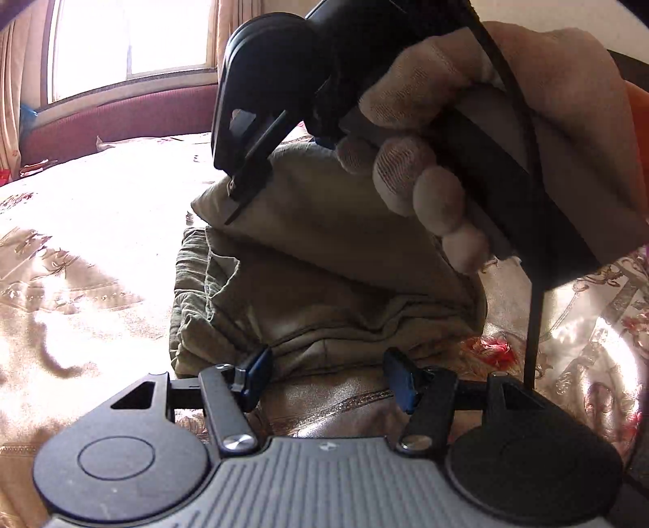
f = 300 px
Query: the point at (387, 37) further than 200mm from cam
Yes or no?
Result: no
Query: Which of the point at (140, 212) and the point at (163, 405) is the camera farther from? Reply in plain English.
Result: The more distant is the point at (140, 212).
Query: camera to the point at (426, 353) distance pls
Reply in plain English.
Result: It's 171mm away.
